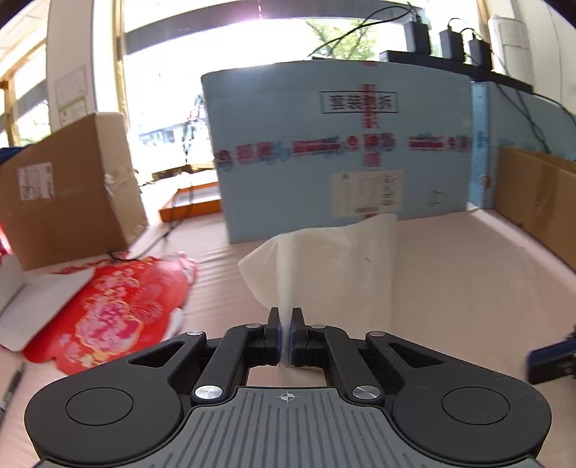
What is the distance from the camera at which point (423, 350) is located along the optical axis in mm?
79

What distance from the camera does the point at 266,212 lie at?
1.392ft

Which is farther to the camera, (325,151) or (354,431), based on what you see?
(325,151)

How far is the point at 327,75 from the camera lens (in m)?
0.341

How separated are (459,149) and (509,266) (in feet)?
0.794

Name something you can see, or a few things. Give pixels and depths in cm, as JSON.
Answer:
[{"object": "red decorated packet", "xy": [111, 309], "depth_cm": 29.7}, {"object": "brown cardboard box", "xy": [68, 187], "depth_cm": 39.0}]

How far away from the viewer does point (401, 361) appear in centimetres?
7.3

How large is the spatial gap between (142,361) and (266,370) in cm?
15.4

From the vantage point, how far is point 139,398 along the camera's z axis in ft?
0.167

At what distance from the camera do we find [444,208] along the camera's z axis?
0.458 meters

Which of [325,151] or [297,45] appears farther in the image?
[297,45]

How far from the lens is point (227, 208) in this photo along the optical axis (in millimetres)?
412

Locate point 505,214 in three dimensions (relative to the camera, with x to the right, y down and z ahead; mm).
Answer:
(452, -72, 422)

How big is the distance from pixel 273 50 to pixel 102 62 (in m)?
1.965

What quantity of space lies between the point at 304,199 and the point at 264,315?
21.3cm

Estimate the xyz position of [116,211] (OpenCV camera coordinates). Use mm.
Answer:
(-335, -72, 440)

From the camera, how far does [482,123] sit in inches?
15.78

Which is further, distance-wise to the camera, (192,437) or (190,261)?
(190,261)
